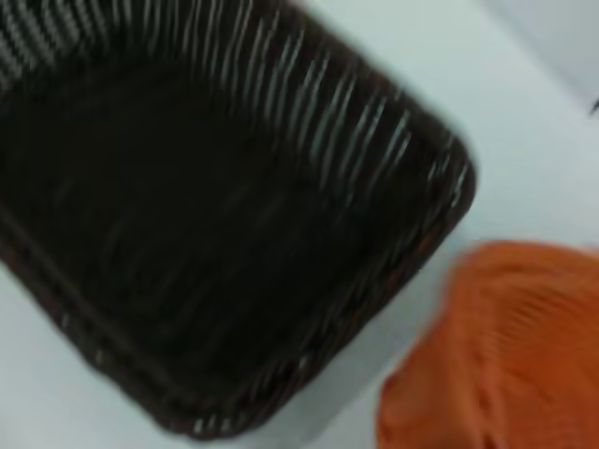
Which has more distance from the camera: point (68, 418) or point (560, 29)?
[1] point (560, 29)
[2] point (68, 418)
1

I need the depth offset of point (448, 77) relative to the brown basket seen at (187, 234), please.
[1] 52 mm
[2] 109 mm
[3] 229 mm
2

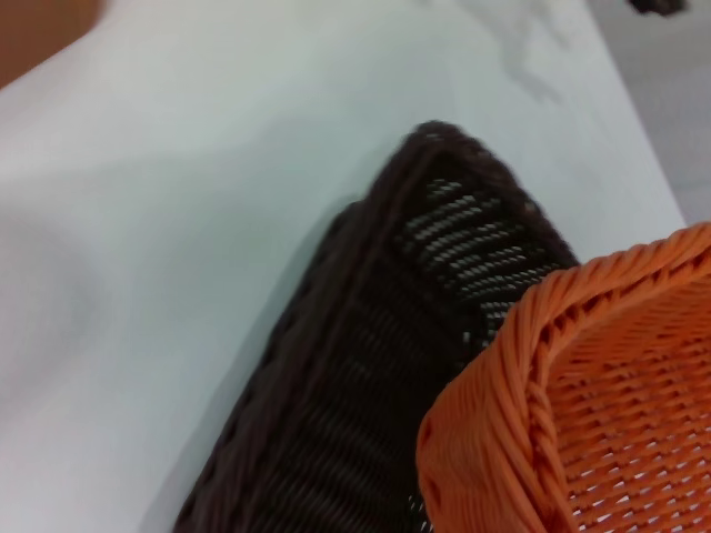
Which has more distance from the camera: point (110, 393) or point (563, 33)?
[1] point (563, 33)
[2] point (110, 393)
1

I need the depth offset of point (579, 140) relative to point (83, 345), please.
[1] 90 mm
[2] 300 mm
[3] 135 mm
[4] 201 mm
2

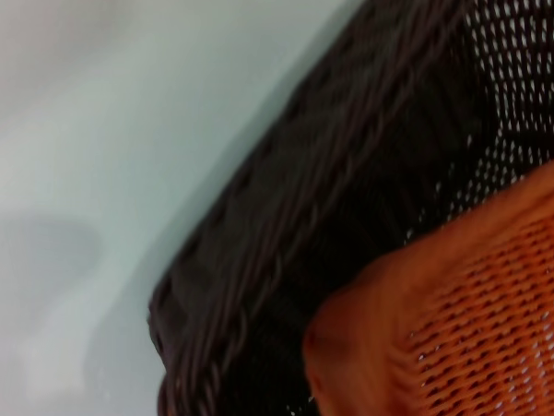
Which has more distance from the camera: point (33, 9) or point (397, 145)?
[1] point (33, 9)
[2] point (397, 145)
2

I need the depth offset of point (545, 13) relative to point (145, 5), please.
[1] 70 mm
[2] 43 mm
1

